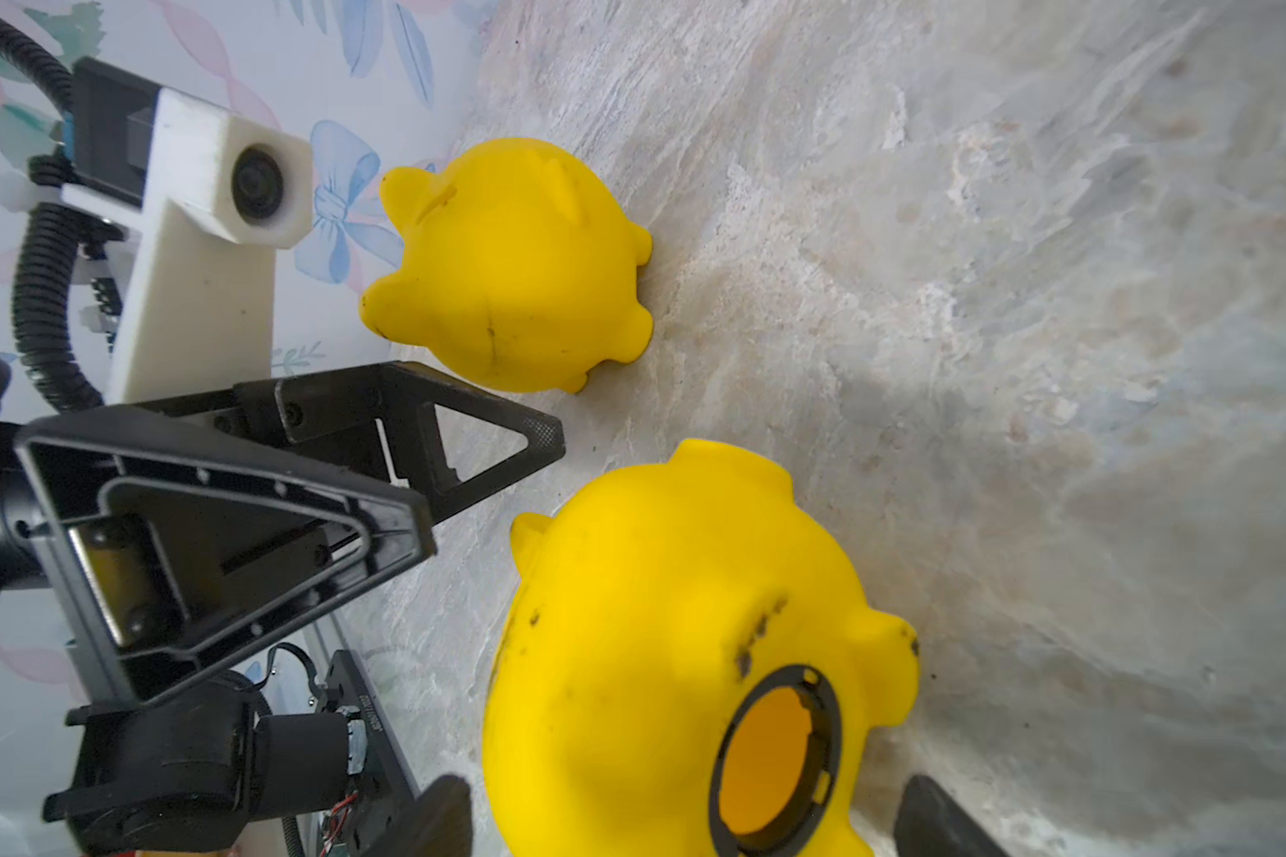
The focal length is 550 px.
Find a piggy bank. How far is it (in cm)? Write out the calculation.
Position in the image: (513, 285)
Edges: (404, 246), (635, 284)
Span in the image = sqrt((635 - 404)**2 + (284 - 246)**2) = 234 px
Actual span ~ 10.0 cm
Depth = focal length * actual span / span in the image = 550 * 10.0 / 234 = 23.5 cm
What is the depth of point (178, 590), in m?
0.13
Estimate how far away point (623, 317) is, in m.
0.27
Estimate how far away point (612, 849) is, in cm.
9.7
